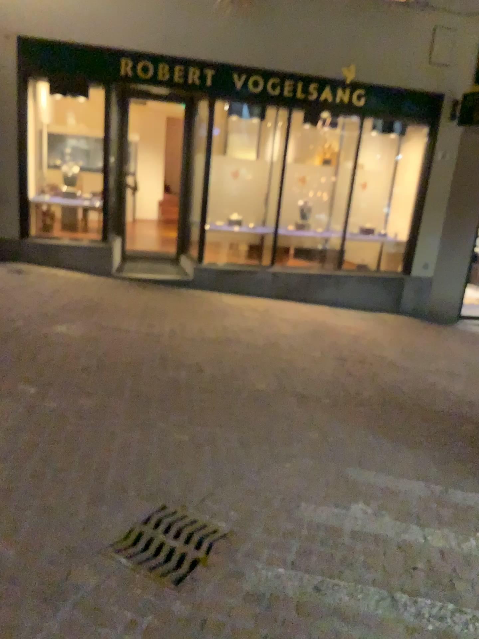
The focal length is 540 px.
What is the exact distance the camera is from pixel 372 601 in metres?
2.12

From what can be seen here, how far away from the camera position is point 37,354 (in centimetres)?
439

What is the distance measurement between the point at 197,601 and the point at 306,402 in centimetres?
263

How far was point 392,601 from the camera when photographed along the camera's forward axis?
2.13 meters

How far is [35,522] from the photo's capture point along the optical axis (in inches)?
90.4

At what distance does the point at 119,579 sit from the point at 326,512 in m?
1.18

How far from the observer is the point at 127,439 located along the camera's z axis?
3.22 metres

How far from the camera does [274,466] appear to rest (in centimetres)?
324

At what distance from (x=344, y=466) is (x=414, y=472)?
1.68 feet

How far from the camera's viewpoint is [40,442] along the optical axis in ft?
9.80

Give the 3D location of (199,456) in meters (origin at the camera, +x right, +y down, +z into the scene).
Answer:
(-0.23, 0.86, 3.19)

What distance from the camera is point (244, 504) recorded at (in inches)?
109

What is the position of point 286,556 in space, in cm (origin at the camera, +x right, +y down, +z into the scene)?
(21, 107, 235)

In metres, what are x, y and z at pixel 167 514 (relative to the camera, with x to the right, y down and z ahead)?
(-0.34, 0.96, 2.56)

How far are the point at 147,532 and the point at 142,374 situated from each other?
6.94 feet

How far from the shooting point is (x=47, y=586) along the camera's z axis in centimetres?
195
